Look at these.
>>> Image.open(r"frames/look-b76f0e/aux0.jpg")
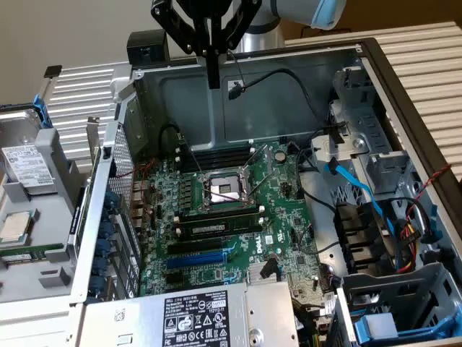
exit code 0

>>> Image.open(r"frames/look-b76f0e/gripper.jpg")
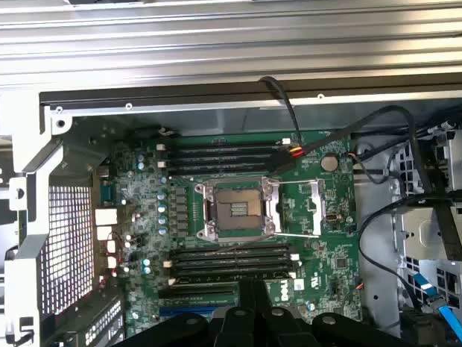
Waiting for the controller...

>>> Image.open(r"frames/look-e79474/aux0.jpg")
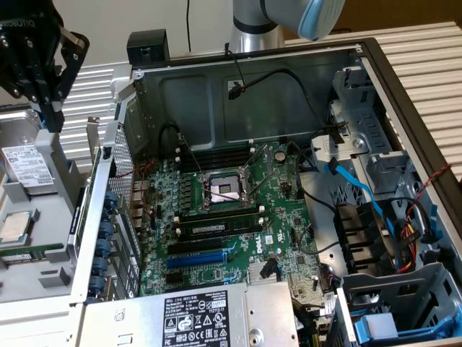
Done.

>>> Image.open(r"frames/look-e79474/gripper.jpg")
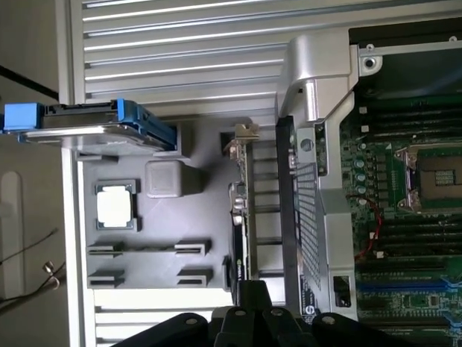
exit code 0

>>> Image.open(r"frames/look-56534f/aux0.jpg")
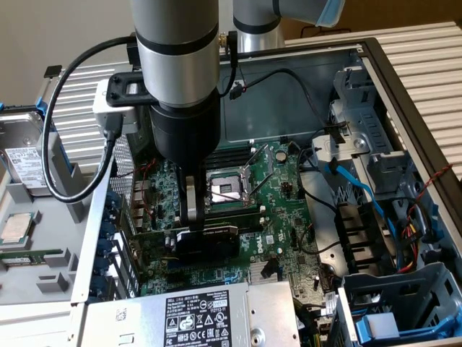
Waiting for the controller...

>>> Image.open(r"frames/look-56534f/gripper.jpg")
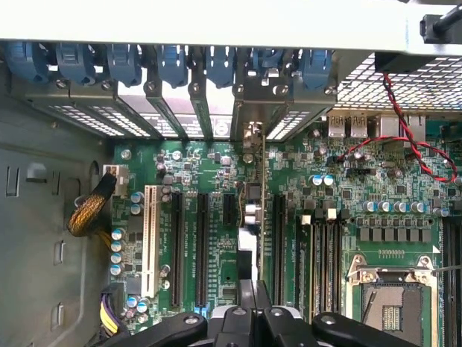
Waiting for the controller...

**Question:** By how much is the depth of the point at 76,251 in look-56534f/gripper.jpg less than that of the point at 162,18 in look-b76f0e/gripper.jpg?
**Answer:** 0.193 m

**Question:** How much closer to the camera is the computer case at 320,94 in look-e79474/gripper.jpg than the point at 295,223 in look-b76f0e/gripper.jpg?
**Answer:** 0.161 m

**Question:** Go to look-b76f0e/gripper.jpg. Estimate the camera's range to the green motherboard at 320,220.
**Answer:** 0.301 m

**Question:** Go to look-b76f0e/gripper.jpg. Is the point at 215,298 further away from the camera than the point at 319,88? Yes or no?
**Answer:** Yes

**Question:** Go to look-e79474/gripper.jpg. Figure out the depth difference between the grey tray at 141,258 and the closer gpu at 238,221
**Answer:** 0.087 m

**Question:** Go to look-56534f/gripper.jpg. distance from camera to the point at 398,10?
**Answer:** 0.095 m

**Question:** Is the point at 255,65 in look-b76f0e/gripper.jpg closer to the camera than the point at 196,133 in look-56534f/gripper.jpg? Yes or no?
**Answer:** No

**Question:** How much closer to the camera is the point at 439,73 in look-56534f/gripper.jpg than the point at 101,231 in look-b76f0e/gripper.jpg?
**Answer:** 0.176 m

